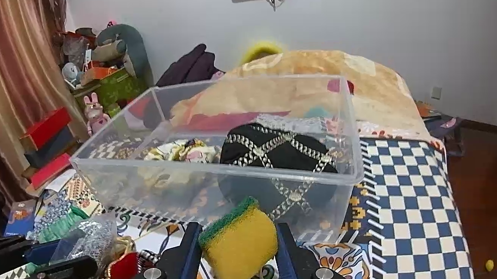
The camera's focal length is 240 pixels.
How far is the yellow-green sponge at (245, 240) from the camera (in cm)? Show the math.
Real span ~ 3.5 cm
Endpoints: (211, 266), (271, 221)
Span in pixels = sqrt((271 - 211)**2 + (266 - 221)**2) = 75 px
Distance from the camera = focal length * real span / span in pixels = 240 * 3.5 / 75 = 11.2 cm
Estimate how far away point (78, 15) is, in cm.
139.2
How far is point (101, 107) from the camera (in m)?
0.98
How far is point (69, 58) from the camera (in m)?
1.44
